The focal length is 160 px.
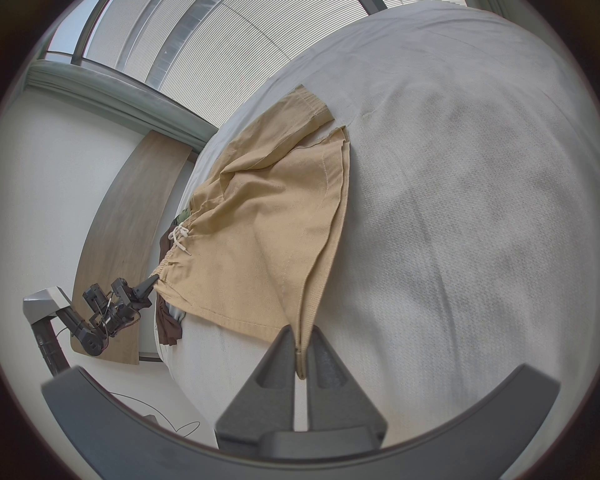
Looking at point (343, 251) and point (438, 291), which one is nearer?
point (438, 291)

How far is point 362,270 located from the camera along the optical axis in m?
0.116

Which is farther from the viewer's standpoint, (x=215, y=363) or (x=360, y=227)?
(x=215, y=363)

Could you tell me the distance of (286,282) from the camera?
0.111 meters

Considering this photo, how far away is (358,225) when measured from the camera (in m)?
0.128

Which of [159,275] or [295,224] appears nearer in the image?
[295,224]

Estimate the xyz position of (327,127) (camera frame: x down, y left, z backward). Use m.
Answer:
(-0.147, -0.036, -0.186)

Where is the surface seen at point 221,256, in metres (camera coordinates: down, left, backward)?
(0.024, 0.116, -0.227)

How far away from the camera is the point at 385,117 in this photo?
13.3 centimetres

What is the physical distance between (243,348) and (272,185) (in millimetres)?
205

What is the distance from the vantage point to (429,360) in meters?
0.068

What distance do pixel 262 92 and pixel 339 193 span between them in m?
0.793

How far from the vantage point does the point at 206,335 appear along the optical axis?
0.245m

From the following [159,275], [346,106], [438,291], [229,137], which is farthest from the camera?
[229,137]

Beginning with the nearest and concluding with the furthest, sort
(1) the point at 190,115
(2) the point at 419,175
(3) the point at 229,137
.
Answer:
(2) the point at 419,175
(3) the point at 229,137
(1) the point at 190,115

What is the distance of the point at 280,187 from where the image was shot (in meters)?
0.181

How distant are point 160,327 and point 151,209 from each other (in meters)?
0.792

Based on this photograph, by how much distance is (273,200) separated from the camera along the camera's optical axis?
0.179 meters

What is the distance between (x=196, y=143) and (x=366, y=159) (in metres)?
1.443

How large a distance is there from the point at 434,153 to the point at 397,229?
0.235 feet

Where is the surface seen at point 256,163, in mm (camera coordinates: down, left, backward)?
(-109, 62, -214)

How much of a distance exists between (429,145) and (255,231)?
0.620 ft

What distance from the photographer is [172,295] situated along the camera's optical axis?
26.2 centimetres
